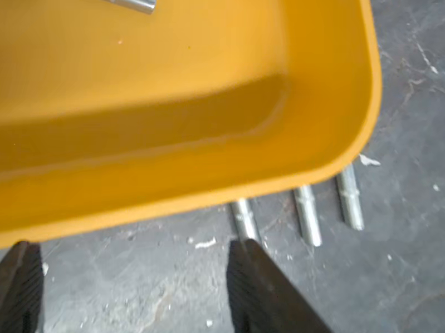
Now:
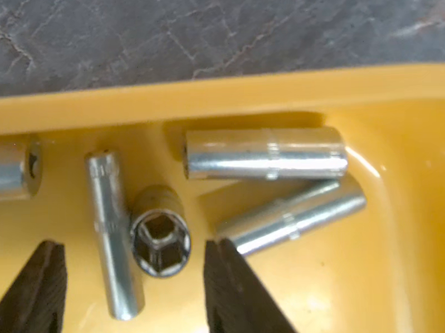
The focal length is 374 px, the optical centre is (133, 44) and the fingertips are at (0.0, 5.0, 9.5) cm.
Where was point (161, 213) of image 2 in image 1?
out of view
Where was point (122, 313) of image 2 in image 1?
[145, 5]
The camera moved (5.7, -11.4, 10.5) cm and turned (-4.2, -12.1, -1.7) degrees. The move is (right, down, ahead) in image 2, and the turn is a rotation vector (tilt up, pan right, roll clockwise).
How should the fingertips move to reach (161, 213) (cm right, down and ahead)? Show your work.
Match in image 1: out of view, so can't triangulate
Depth by eye ≈ 11.0 cm
Right of the camera ≈ 0.8 cm
Down from the camera ≈ 4.6 cm
From the fingertips = (right, down, depth) - fingertips = (0.8, 4.6, 11.0) - (0.0, 5.0, 9.5) = (0.8, -0.4, 1.5) cm
Between the fingers? maybe
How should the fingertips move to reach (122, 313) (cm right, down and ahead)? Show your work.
Match in image 1: (145, 5)
Lens distortion: small
Corrected for the turn = (145, 5) rotated by (4.2, 12.1, 1.7) degrees = (228, -23)
Parallax in y = -23 - 313 = -336 px
Pixels from centre = -23 - 44 = -67 px
Depth = (focal length * move down - pixels from centre * move ahead) / parallax = (374 * (-11.4) - (-67) * 10.5) / (-336) = (-4263.6 - (-703.5)) / (-336) = -3560.1 / (-336) = 10.6 cm
Right of the camera ≈ -0.3 cm
Down from the camera ≈ 7.1 cm
From the fingertips = (right, down, depth) - fingertips = (-0.3, 7.1, 10.6) - (0.0, 5.0, 9.5) = (-0.3, 2.1, 1.1) cm
Between the fingers? no
